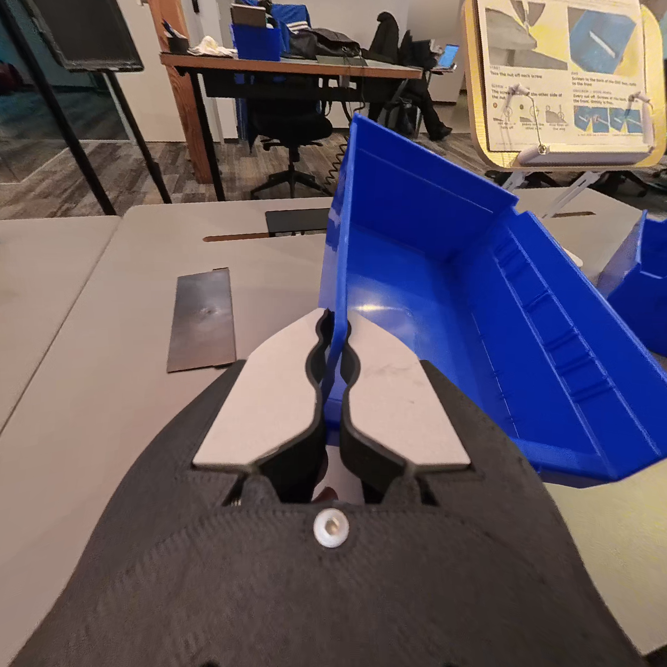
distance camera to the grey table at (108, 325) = 35.0 cm.
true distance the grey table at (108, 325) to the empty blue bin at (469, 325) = 43.2 cm.
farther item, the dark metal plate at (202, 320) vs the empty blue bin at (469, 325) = The dark metal plate.
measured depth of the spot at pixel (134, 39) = 264.6 cm.
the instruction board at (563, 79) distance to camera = 38.7 cm.
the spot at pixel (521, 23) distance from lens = 37.0 cm.
